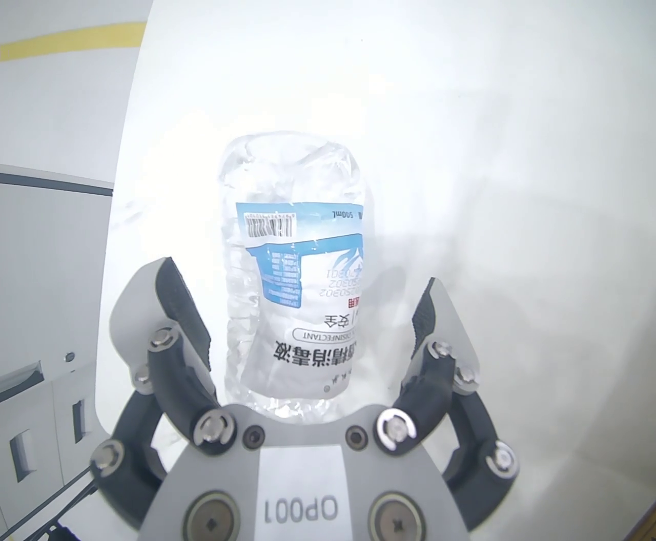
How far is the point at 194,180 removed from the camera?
0.173 m

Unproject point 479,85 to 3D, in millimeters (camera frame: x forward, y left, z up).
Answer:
(127, -93, 100)

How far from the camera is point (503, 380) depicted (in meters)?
0.141

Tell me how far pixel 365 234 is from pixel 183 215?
13.1 centimetres

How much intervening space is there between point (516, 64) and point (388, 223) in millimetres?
110

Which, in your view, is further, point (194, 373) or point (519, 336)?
point (519, 336)

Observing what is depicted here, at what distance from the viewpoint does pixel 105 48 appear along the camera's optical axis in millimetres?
889

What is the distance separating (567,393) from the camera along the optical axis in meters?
0.132

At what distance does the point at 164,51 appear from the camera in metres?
0.168

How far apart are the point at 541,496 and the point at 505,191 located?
19.8cm

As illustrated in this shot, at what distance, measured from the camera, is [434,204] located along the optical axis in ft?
0.457

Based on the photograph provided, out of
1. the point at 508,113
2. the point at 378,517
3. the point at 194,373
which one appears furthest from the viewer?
the point at 508,113

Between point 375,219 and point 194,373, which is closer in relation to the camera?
point 194,373

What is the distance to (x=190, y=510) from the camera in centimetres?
4.5

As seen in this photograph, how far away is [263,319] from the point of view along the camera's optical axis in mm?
117

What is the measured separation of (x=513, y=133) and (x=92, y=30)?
159.8cm

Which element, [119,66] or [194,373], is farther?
[119,66]

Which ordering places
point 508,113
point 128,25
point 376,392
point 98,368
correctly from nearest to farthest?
point 508,113, point 376,392, point 98,368, point 128,25

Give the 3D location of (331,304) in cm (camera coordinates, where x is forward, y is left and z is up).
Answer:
(10.4, -0.8, -1.6)

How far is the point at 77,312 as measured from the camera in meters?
0.461

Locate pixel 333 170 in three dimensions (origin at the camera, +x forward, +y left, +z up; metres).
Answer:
(0.106, -0.010, 0.041)

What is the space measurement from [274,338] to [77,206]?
0.558 m

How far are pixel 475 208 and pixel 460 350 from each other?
8.8 centimetres
